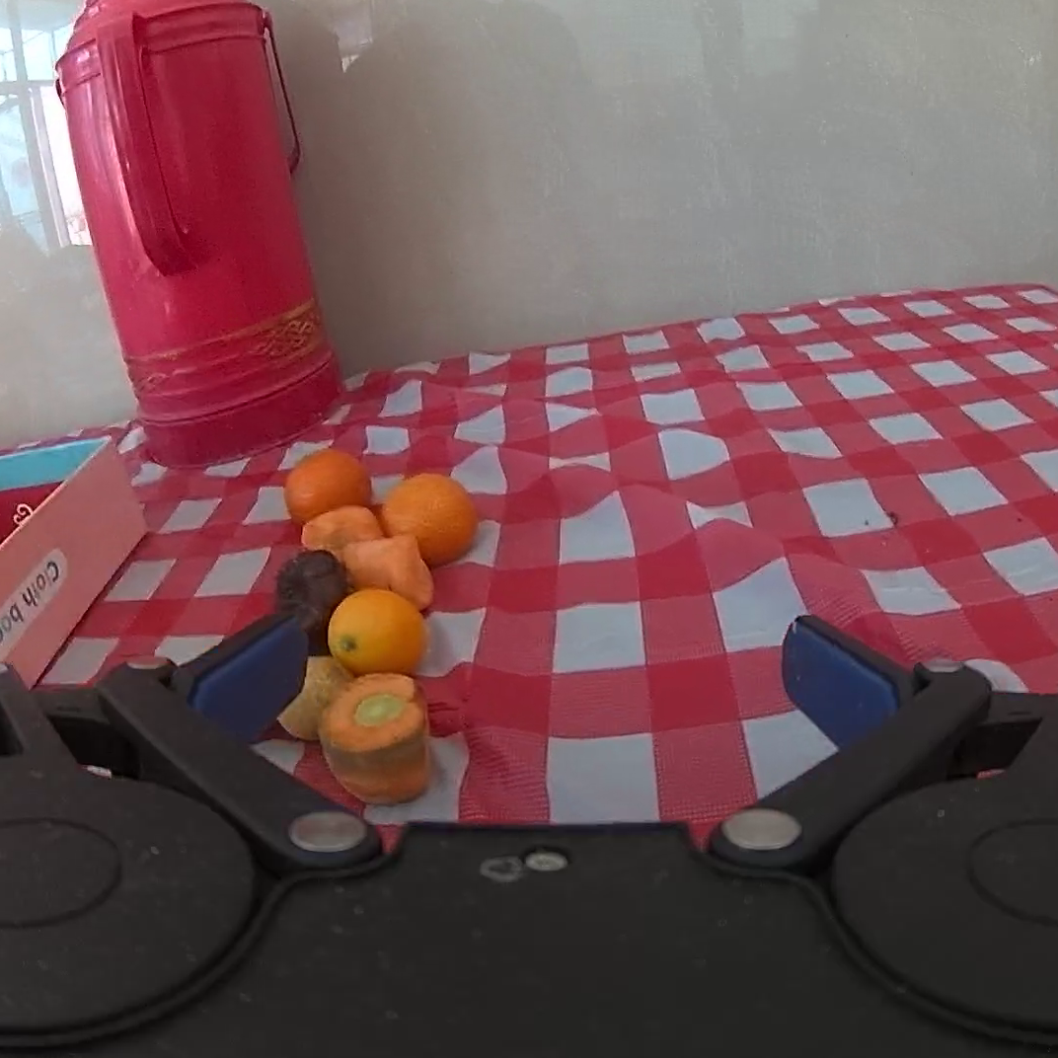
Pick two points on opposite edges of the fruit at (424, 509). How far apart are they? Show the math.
Real size ≈ 3.8 cm
Edge pixels: (395, 487), (470, 544)
Size in the image = √((470 − 395)² + (544 − 487)²) = 94 px
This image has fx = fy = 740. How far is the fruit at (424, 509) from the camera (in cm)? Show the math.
Distance = focal length × real size ÷ size in the image = 740 × 3.8 ÷ 94 = 29.9 cm
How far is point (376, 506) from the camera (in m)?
0.34
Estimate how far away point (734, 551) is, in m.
0.26
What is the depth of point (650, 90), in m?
0.50
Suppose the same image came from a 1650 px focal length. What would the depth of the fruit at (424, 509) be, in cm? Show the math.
Distance = focal length × real size ÷ size in the image = 1650 × 3.8 ÷ 94 = 66.7 cm
